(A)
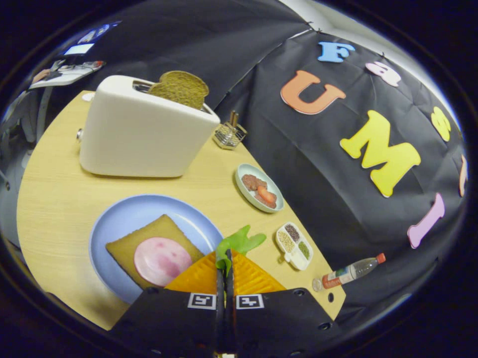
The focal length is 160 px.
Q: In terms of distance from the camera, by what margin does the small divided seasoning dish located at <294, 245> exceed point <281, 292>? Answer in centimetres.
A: It's 34.5 cm deeper.
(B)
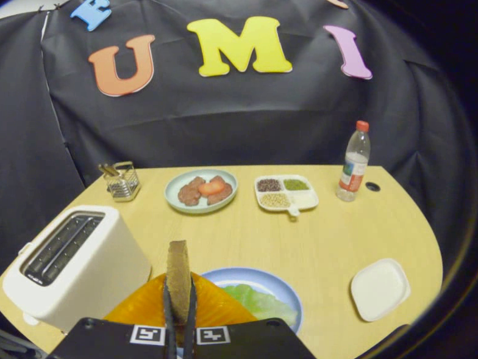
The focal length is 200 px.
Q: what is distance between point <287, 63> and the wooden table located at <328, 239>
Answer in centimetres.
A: ~67.7 cm
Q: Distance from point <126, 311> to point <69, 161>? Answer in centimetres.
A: Estimated: 102.4 cm.
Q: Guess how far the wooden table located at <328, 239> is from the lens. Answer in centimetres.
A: Looks like 37.0 cm.
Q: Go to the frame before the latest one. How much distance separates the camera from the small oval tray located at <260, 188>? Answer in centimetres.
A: Looks like 50.6 cm.
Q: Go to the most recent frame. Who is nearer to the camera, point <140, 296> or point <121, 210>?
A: Point <140, 296> is closer to the camera.
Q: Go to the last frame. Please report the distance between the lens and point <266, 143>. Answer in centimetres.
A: 76.5 cm or so.
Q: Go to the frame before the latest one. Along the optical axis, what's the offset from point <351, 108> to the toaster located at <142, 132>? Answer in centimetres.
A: About -39.0 cm.
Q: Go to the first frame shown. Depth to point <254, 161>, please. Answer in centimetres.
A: 74.2 cm, roughly.
